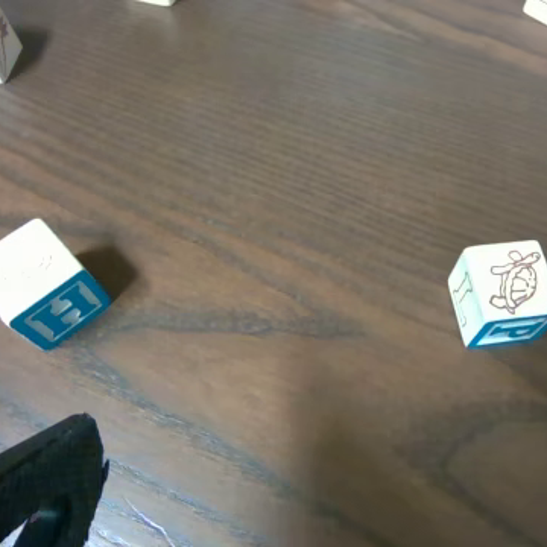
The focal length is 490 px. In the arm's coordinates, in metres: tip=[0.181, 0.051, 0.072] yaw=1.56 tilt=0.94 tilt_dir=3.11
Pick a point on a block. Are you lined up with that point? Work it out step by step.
Block: at (40, 289)
Going straight down, the gripper lands at: (324, 494)
Error right in the picture ≈ -0.099 m
Error up in the picture ≈ 0.059 m
Picture right, in the arm's axes = (cos(yaw), sin(yaw)) = (cos(1.56), sin(1.56)) = (0.011, 1.000)
Picture up, in the arm's axes = (-sin(yaw), cos(yaw)) = (-1.000, 0.011)
Move = error right * picture right + error up * picture up = -0.099 * (0.011, 1.000) + 0.059 * (-1.000, 0.011) = (-0.060, -0.098) m
Target = tip + move = (0.181, 0.051) + (-0.060, -0.098) = (0.121, -0.047) m
Length of the move = sqrt((-0.060)^2 + (-0.098)^2) = 0.115 m
Lined up (within 0.02 m)? 0.115 >= 0.02, so no
